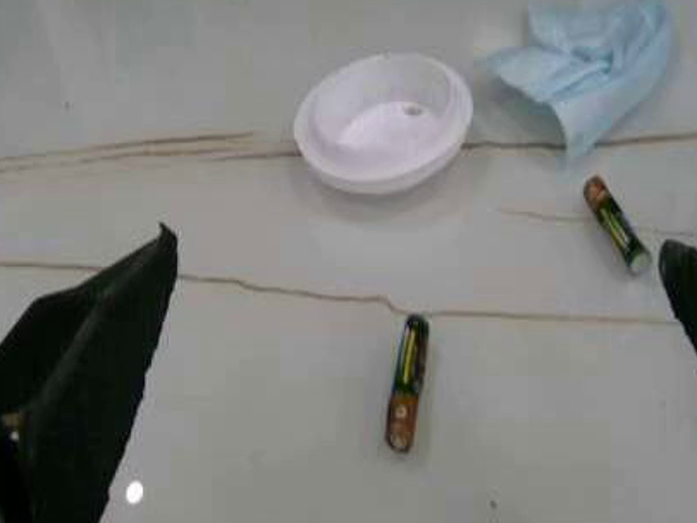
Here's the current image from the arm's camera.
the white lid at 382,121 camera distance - 12.3 inches
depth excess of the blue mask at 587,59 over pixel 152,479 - 3.6 inches
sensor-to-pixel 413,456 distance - 7.5 inches
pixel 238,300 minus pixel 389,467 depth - 2.3 inches
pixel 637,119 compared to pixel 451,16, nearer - pixel 637,119
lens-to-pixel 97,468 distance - 3.3 inches
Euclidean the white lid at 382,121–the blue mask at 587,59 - 4.4 inches
